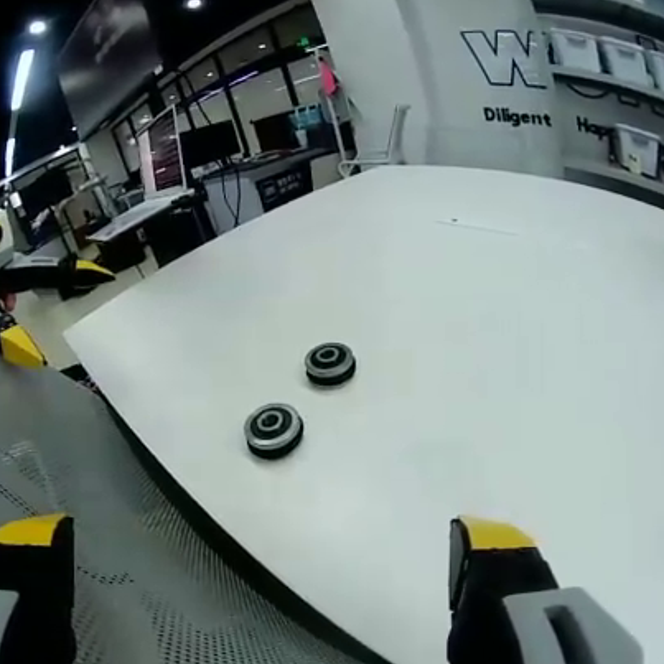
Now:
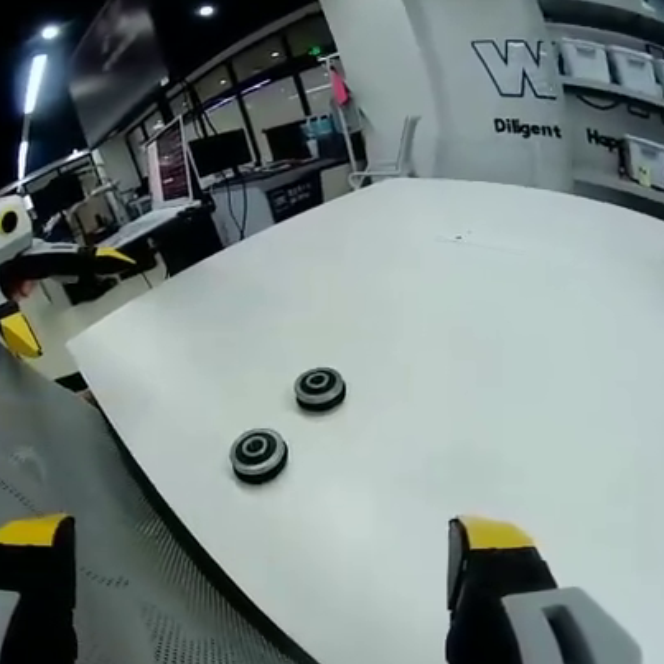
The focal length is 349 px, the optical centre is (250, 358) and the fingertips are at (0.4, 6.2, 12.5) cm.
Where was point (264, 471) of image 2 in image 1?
[280, 446]
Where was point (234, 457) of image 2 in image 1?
[249, 432]
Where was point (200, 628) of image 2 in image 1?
[209, 620]
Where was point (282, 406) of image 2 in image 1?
[293, 380]
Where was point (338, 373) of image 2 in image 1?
[348, 348]
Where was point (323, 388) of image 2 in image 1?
[333, 362]
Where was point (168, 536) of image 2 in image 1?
[179, 522]
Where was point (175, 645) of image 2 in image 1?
[182, 639]
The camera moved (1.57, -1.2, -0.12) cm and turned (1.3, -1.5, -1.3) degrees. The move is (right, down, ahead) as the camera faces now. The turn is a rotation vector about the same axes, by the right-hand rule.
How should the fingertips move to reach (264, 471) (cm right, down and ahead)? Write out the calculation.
In image 1: (280, 446)
Lens distortion: small
With the camera's turn undone = (280, 446) rotated by (-1.3, 1.5, 1.3) degrees = (287, 455)
Parallax in x = 287 - 264 = 23 px
Pixels from centre = 287 - 250 = 37 px
Depth = (focal length × move right - pixels from centre × move ahead) / parallax = (349 × 1.57 - 37 × (-0.12)) / 23 = (547.93 - (-4.44)) / 23 = 552.37 / 23 = 24.0 cm
Right of the camera ≈ 1.0 cm
Down from the camera ≈ 8.1 cm
From the fingertips = (right, down, depth) - fingertips = (1.0, 8.1, 24.0) - (0.4, 6.2, 12.5) = (0.6, 1.9, 11.5) cm
Would the fingertips close on that exact spot? no
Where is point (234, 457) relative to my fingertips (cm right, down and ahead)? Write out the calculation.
In image 1: (249, 432)
Lens distortion: small
With the camera's turn undone = (249, 432) rotated by (-1.3, 1.5, 1.3) degrees = (256, 440)
Parallax in x = 256 - 234 = 22 px
Pixels from centre = 256 - 250 = 6 px
Depth = (focal length × move right - pixels from centre × move ahead) / parallax = (349 × 1.57 - 6 × (-0.12)) / 22 = (547.93 - (-0.72)) / 22 = 548.65 / 22 = 24.9 cm
Right of the camera ≈ -1.2 cm
Down from the camera ≈ 7.3 cm
From the fingertips = (right, down, depth) - fingertips = (-1.2, 7.3, 24.9) - (0.4, 6.2, 12.5) = (-1.6, 1.1, 12.4) cm
Would the fingertips close on that exact spot? no
